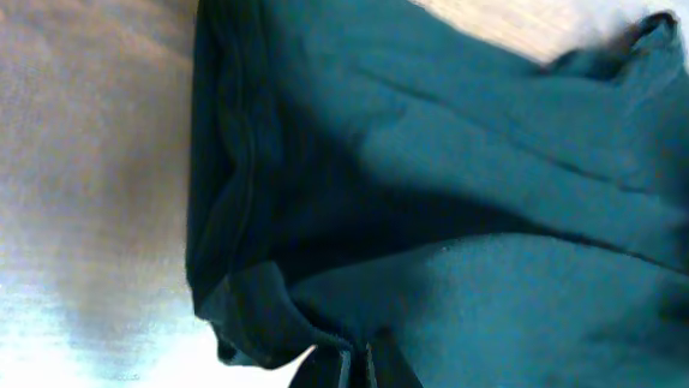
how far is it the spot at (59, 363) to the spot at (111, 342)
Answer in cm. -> 1.7 centimetres
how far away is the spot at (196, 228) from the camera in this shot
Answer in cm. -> 16.8 centimetres
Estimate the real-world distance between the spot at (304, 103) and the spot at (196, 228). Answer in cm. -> 8.1 centimetres
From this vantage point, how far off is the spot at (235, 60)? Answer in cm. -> 18.2 centimetres
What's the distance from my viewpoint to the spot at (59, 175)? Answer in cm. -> 14.8 centimetres
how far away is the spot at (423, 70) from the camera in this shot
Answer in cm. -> 22.8 centimetres
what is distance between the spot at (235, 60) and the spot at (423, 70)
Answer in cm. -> 10.7 centimetres
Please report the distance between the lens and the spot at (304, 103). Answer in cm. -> 19.9 centimetres
